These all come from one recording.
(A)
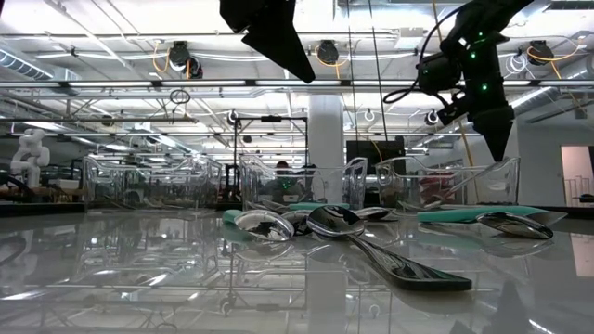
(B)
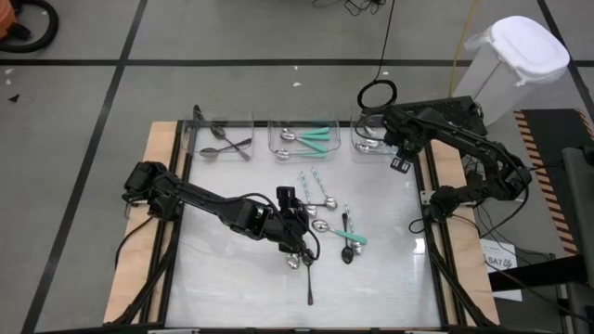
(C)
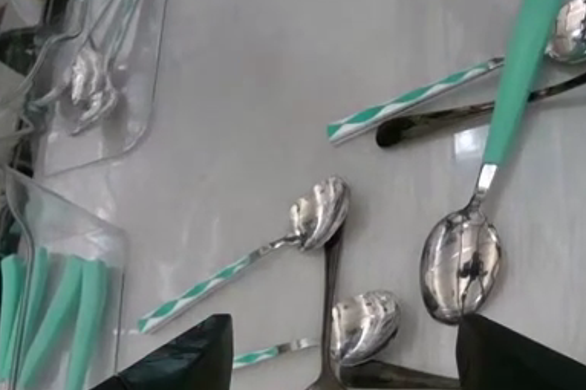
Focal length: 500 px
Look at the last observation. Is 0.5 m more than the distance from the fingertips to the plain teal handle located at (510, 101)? yes
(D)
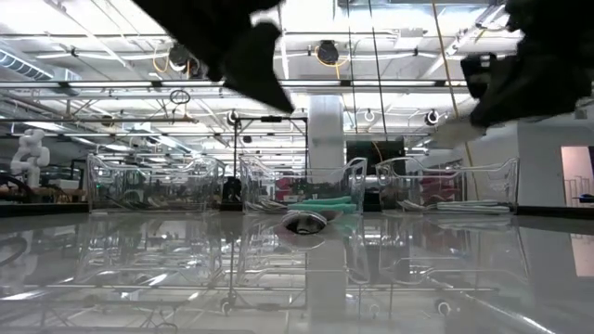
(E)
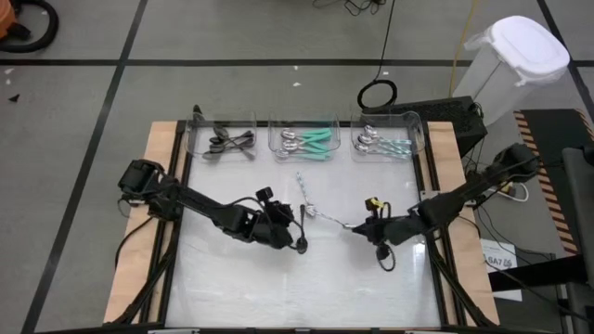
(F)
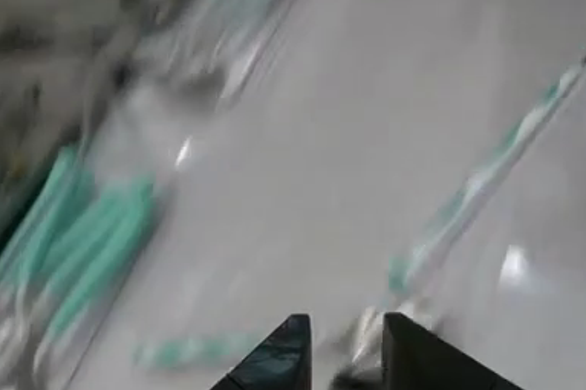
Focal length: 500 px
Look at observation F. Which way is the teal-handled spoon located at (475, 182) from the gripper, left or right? Should be right.
